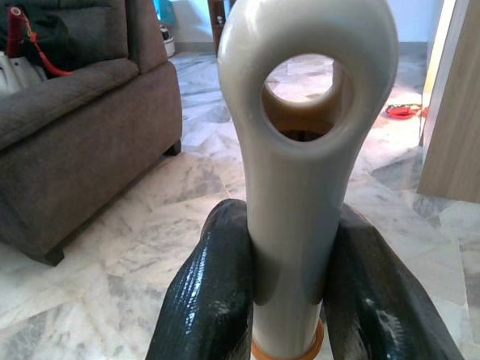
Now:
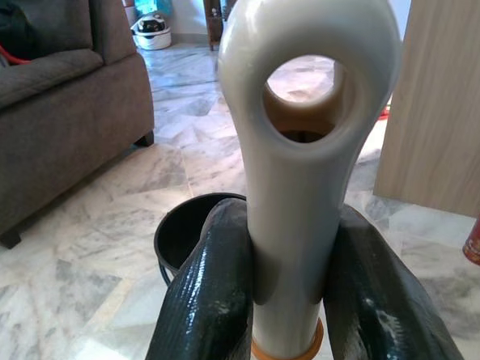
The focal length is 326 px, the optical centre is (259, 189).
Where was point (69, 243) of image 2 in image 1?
[116, 258]
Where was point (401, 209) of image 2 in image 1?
[448, 206]
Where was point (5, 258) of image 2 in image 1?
[51, 276]
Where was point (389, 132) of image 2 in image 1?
[437, 130]
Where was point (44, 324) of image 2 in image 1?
[109, 343]
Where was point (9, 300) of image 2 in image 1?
[66, 319]
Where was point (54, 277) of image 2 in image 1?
[108, 293]
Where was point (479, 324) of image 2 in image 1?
out of view
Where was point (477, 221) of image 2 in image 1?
out of view
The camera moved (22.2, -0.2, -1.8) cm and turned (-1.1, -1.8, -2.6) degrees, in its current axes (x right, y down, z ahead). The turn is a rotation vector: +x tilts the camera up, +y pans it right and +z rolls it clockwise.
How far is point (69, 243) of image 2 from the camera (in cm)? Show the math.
Match in image 1: (116, 258)
Lens distortion: small
With the camera's turn undone = (116, 258) rotated by (1.1, 1.8, 2.6) degrees = (126, 244)
Parallax in x = 126 - 69 = 57 px
Pixels from centre = 126 - 259 = -133 px
Depth = (focal length · move right - pixels from centre · move ahead) / parallax = (326 · 22.2 - (-133) · (-1.8)) / 57 = (7237.2 - 239.4) / 57 = 6997.8 / 57 = 122.8 cm
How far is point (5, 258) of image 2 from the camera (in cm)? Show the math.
Match in image 1: (51, 276)
Lens distortion: small
With the camera's turn undone = (51, 276) rotated by (1.1, 1.8, 2.6) degrees = (63, 259)
Parallax in x = 63 - 5 = 58 px
Pixels from centre = 63 - 259 = -196 px
Depth = (focal length · move right - pixels from centre · move ahead) / parallax = (326 · 22.2 - (-196) · (-1.8)) / 58 = (7237.2 - 352.8) / 58 = 6884.4 / 58 = 118.7 cm
